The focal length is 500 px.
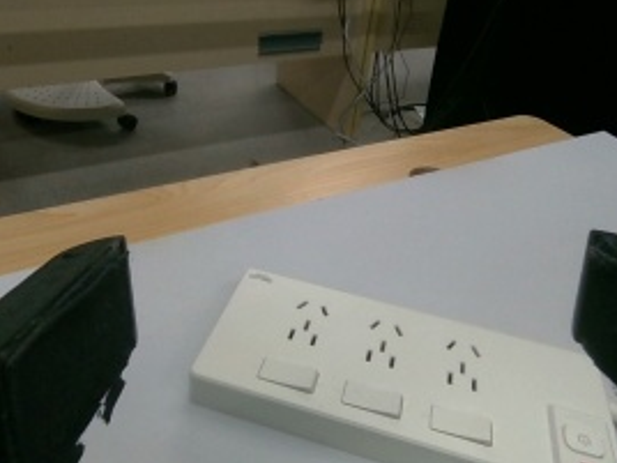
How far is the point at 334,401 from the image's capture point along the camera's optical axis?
24.8 cm

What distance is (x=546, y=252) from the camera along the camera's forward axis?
15.83 inches

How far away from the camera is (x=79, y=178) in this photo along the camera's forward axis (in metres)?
1.51

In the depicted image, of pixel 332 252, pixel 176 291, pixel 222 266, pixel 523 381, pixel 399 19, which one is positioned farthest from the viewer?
pixel 399 19

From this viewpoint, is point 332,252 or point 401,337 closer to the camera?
point 401,337

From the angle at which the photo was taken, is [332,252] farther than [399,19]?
No

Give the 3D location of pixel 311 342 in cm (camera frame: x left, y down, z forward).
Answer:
(-0.2, 6.1, 27.6)

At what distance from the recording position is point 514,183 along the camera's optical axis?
482 mm

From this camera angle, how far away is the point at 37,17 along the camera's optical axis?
1155 millimetres

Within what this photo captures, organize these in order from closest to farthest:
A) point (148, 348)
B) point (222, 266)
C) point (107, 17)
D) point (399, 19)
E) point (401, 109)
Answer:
point (148, 348) → point (222, 266) → point (107, 17) → point (399, 19) → point (401, 109)

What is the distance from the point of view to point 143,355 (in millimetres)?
287

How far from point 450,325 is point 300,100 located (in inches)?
74.55

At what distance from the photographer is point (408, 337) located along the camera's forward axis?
28.5 centimetres

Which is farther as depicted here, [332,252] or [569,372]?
[332,252]

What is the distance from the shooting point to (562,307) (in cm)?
35.3

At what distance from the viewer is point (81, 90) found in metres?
1.73

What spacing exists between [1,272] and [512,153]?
1.587 ft

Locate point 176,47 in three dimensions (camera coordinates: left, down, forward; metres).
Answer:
(0.363, -0.504, 1.355)

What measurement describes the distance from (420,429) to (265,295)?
114 millimetres

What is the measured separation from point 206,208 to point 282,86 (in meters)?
1.86

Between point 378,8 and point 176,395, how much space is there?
154.6 centimetres

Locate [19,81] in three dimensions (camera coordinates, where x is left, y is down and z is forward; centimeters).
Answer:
(72.0, -37.3, 122.3)

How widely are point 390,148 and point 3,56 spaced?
3.528 feet
